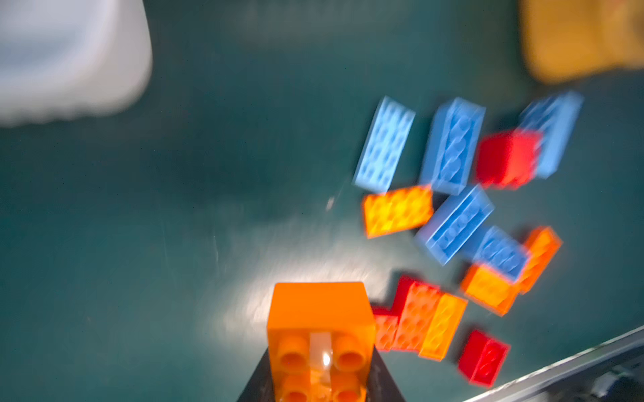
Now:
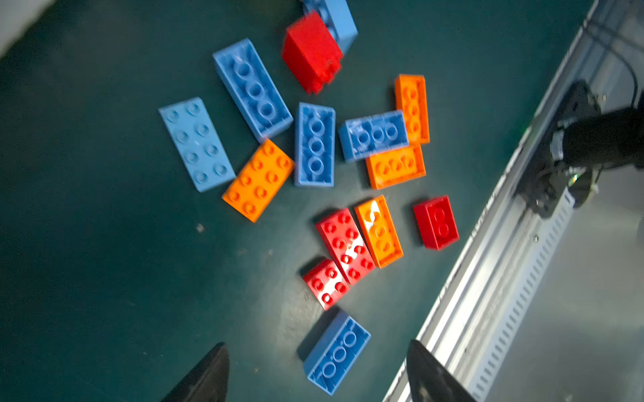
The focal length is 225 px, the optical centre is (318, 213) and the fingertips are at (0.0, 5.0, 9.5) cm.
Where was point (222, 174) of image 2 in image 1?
[381, 183]
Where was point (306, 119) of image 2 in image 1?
[470, 198]
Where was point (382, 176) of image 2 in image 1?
[475, 287]
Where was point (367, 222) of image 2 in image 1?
[438, 310]
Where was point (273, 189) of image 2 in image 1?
[401, 224]
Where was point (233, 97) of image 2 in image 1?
[430, 137]
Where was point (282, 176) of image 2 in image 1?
[415, 221]
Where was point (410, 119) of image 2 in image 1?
[527, 264]
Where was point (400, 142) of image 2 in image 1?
[510, 275]
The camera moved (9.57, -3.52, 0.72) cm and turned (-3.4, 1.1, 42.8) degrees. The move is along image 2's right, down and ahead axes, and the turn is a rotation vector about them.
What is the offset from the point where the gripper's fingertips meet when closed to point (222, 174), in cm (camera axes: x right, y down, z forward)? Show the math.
Match in image 1: (381, 183)
Lens distortion: small
Without the rotation = (381, 183) rotated by (3.4, -1.1, -42.8) degrees = (335, 137)
Parallax in x = 335 - 222 = 113 px
Pixels from centre = 335 - 318 = 17 px
Depth = (focal length × move right - pixels from centre × move ahead) / parallax = (225 × 9.57 - 17 × 0.72) / 113 = (2153.25 - 12.24) / 113 = 2141.01 / 113 = 18.9 cm
Right of the camera ≈ -8.0 cm
Down from the camera ≈ -3.1 cm
Offset = (right, down, depth) - fingertips = (-8.0, -3.1, 18.9) - (0.0, 5.0, 9.5) = (-8.0, -8.1, 9.4) cm
Would the fingertips close on that exact spot? no
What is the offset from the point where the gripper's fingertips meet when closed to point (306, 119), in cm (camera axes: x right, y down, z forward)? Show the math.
Match in image 1: (470, 198)
Lens distortion: small
Without the rotation = (470, 198) rotated by (3.4, -1.1, -42.8) degrees = (411, 87)
Parallax in x = 411 - 306 = 105 px
Pixels from centre = 411 - 318 = 93 px
Depth = (focal length × move right - pixels from centre × move ahead) / parallax = (225 × 9.57 - 93 × 0.72) / 105 = (2153.25 - 66.96) / 105 = 2086.29 / 105 = 19.9 cm
Right of the camera ≈ -1.0 cm
Down from the camera ≈ -7.7 cm
Offset = (right, down, depth) - fingertips = (-1.0, -7.7, 19.9) - (0.0, 5.0, 9.5) = (-1.0, -12.7, 10.4) cm
Would the fingertips close on that exact spot? no
